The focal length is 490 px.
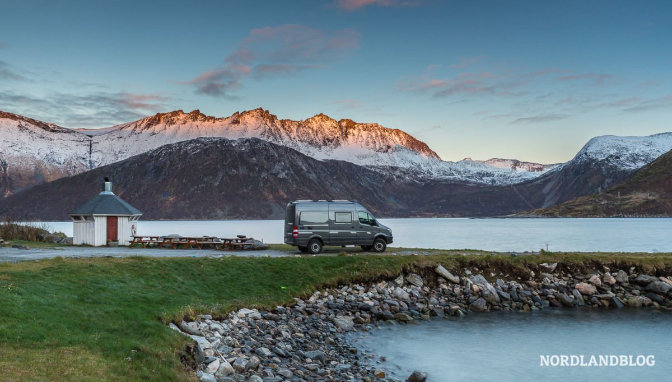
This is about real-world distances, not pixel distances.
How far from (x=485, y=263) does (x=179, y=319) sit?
1950 cm

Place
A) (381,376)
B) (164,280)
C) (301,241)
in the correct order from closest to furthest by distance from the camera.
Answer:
(381,376)
(164,280)
(301,241)

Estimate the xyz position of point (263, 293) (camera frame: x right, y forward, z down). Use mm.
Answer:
(-3293, 22406, 4653)

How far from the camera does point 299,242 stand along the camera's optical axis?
31844 mm

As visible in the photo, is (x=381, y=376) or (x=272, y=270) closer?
(x=381, y=376)

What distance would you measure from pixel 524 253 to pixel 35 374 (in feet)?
99.3

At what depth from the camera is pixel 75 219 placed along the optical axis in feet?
132

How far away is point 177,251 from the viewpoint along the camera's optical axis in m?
34.4

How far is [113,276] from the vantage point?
64.1 ft

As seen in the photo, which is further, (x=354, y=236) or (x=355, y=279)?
(x=354, y=236)

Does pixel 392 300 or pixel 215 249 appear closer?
pixel 392 300

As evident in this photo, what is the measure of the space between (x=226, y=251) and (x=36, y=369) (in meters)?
24.9

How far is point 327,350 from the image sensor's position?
58.2 ft

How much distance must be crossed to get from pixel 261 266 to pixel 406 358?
33.2 feet

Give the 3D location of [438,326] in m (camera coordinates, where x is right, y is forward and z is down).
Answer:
(4.85, 23.30, 6.40)

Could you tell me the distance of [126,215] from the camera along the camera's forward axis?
4044 cm

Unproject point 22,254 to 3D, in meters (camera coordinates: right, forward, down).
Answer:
(-17.97, 28.30, 3.66)

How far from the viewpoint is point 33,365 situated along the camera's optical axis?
10.1m

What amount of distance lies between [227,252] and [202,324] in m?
17.5

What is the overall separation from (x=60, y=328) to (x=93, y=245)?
2872cm

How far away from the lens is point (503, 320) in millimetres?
24781

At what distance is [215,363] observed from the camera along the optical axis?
13.2m

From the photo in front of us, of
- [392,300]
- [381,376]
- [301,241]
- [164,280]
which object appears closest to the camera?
[381,376]
